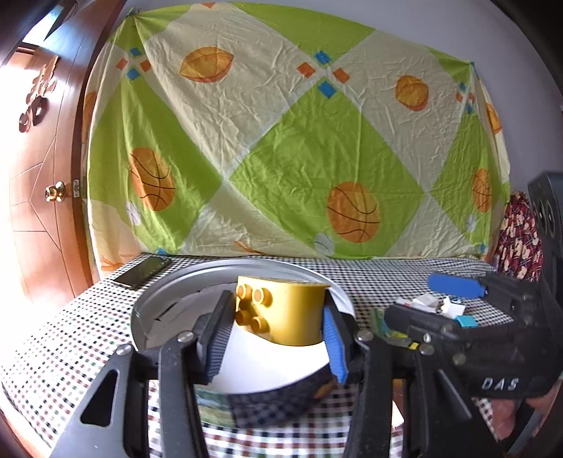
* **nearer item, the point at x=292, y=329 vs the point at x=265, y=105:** the point at x=292, y=329
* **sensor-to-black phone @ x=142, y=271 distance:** 16.2 inches
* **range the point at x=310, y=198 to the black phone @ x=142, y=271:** 16.7 inches
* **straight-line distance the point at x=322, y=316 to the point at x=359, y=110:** 20.4 inches
